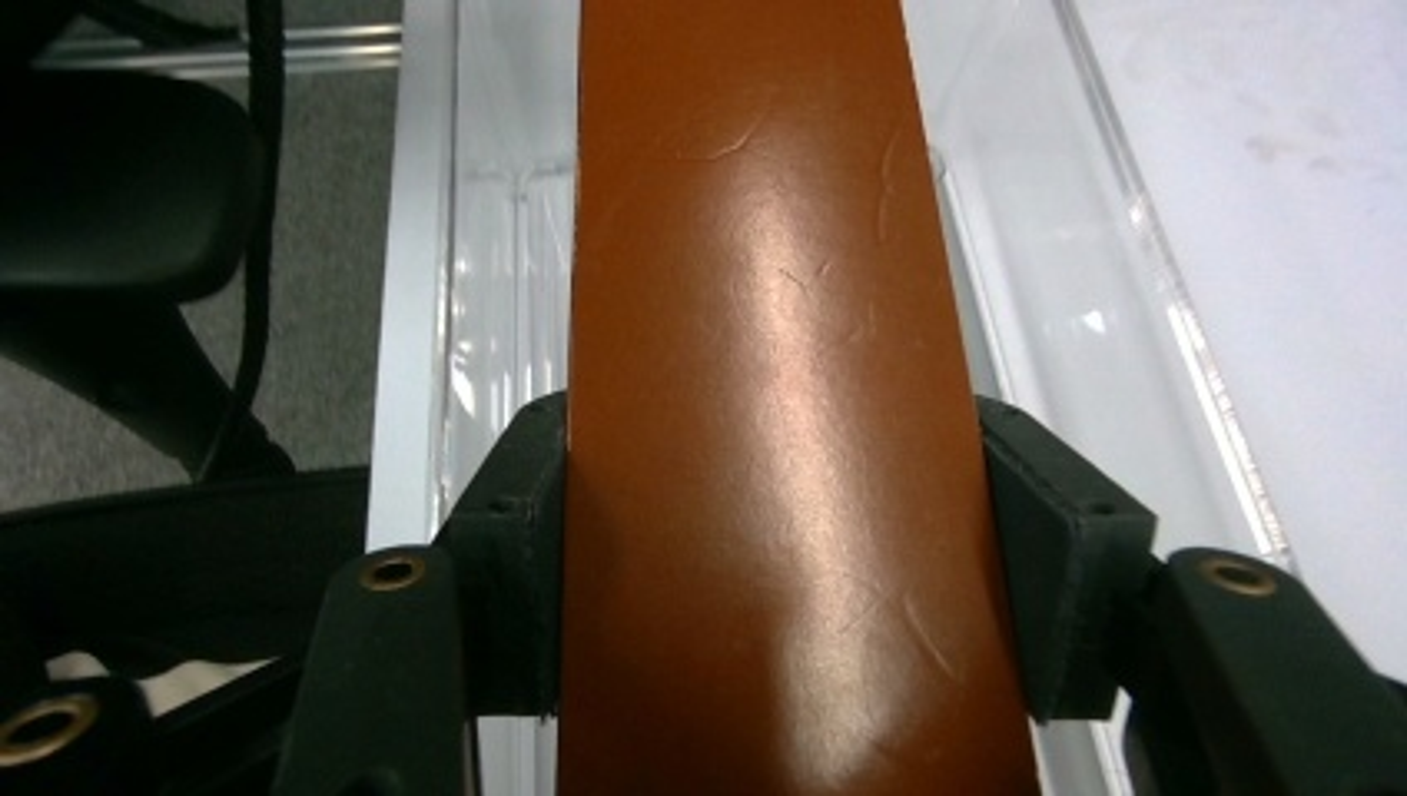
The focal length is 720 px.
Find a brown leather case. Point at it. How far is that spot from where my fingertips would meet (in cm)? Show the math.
Where the fingertips would meet: at (759, 439), depth ≈ 11.2 cm
Brown leather case: at (764, 383), depth ≈ 8.9 cm
Ahead = object depth - fingertip depth = 8.9 - 11.2 = -2.3 cm
Right of the fingertips ≈ -0.1 cm
Down from the fingertips ≈ -0.8 cm
Straight-line distance = √(ahead² + right² + down²) = √((-2.3)² + (-0.1)² + (-0.8)²) = 2.4 cm
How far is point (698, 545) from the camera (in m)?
0.082
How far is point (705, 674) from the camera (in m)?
0.078
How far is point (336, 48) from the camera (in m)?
1.105
